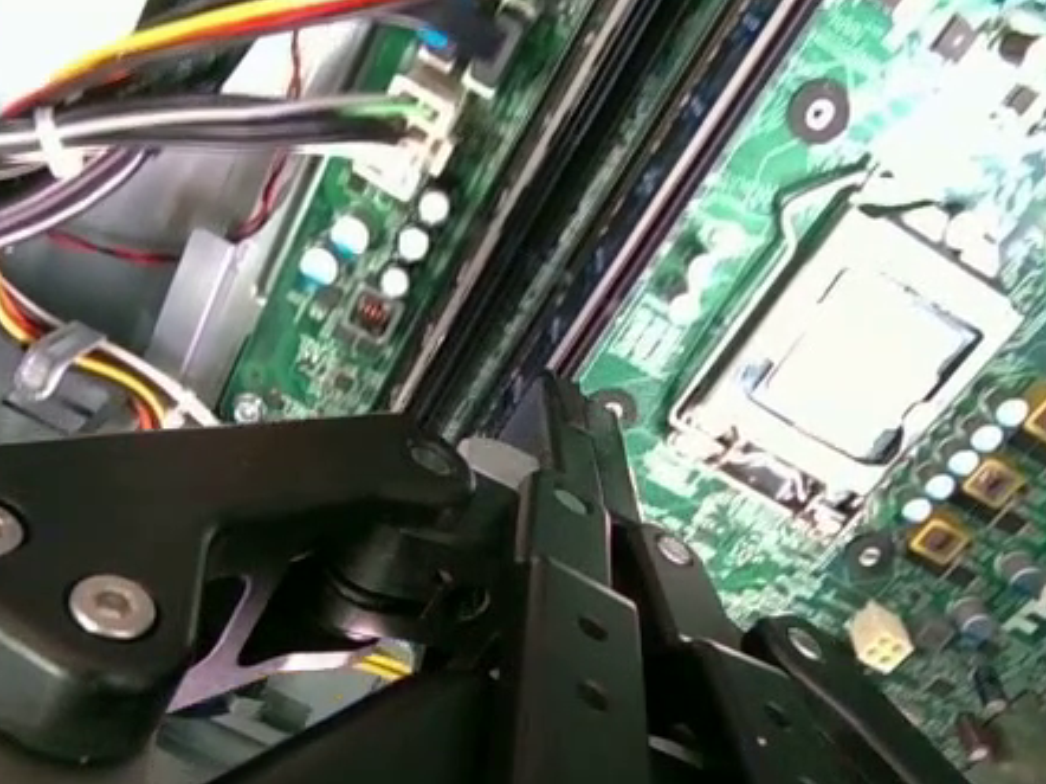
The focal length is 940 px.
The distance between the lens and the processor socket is 7.7 inches.
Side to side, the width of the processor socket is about 2.6 inches.
